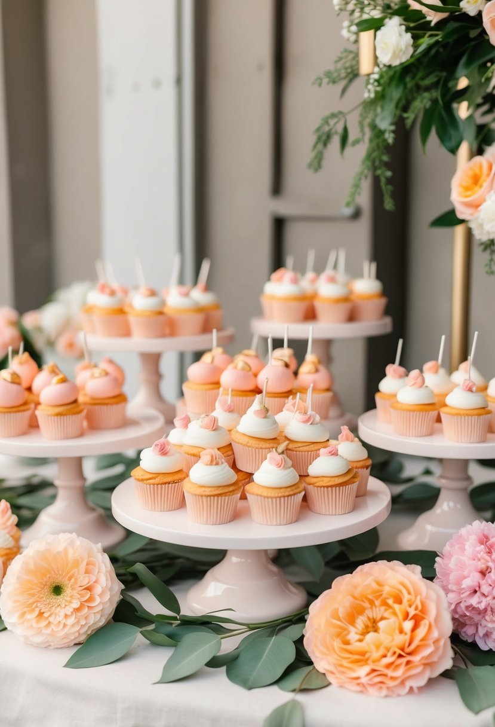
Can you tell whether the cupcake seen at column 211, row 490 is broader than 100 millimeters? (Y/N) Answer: N.
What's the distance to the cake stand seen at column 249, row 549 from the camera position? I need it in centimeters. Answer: 140.8 centimeters.
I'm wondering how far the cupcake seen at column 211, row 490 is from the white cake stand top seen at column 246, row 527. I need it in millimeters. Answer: 55 millimeters.
